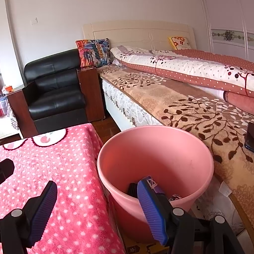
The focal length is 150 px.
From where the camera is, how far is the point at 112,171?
320 millimetres

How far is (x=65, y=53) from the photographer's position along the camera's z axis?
1.615m

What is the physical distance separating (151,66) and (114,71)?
0.446 meters

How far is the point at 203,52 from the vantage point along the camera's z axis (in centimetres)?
165.9

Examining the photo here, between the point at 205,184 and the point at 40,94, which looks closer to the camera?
the point at 205,184

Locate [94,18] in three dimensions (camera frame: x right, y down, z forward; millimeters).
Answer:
(-349, -1452, 1617)

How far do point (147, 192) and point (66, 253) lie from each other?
6.41 inches

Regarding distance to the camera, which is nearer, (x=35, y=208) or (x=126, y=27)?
(x=35, y=208)

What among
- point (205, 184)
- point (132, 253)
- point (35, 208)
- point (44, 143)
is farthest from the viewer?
point (44, 143)

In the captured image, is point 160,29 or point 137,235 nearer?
point 137,235

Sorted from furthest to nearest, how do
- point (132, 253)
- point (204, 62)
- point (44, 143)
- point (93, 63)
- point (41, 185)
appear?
point (93, 63)
point (204, 62)
point (44, 143)
point (132, 253)
point (41, 185)

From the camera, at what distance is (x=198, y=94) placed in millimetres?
585

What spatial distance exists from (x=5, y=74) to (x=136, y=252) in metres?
2.235

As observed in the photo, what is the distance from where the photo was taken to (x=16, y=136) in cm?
143.0

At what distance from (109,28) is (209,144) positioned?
1.926m

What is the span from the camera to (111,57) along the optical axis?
5.740ft

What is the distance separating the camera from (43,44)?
1558mm

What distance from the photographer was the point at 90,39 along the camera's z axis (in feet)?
5.442

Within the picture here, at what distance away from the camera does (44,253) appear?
136 mm

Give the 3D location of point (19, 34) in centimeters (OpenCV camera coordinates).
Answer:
(-132.2, -130.9, 136.7)

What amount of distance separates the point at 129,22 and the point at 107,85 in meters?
1.206

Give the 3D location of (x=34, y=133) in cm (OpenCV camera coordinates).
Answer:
(-94.1, 4.5, 135.4)

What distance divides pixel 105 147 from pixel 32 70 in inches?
70.86
